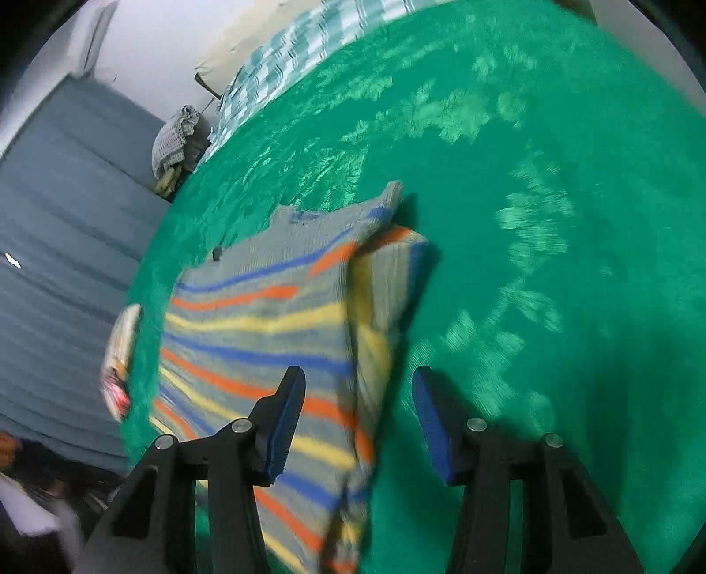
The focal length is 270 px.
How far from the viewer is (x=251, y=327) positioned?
213 mm

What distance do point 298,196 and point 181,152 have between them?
90.27 inches

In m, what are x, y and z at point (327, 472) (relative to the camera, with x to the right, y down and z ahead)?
(-0.015, 0.091, 0.124)

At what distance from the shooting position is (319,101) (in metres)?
0.38

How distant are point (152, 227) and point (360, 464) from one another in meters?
2.42

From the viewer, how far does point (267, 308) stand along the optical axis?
20.6 cm

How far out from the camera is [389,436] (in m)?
0.12

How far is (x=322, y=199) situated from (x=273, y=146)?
0.27 metres

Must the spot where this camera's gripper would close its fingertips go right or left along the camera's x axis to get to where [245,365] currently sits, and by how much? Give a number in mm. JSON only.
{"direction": "left", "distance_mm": 89}

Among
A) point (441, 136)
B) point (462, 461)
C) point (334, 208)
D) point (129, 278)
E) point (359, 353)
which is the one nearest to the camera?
point (462, 461)

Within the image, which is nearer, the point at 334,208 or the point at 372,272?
the point at 372,272

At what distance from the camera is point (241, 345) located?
8.40 inches

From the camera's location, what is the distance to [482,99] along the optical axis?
15.4cm

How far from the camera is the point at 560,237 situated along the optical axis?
0.316 feet

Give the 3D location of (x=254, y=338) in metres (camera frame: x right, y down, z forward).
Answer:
(-0.080, 0.029, 0.204)

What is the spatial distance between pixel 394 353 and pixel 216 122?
1.87 meters

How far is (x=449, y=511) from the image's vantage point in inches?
3.43

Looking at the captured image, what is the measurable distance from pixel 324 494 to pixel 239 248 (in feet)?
0.87

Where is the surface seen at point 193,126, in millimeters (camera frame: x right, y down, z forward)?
(-1380, -1507, 1644)

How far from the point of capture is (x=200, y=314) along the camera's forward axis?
0.990ft

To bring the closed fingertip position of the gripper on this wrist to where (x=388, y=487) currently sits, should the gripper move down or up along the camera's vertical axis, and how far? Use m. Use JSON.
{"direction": "down", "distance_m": 0.051}

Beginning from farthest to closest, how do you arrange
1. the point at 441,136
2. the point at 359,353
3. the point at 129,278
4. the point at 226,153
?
the point at 129,278
the point at 226,153
the point at 441,136
the point at 359,353

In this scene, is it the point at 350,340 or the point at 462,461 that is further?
the point at 350,340

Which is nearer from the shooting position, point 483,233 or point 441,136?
point 483,233

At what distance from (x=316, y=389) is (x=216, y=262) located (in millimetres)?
269

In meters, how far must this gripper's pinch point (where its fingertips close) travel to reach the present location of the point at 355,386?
0.005

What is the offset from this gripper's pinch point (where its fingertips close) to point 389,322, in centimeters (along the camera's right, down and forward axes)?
(1.6, -2.7, 0.4)
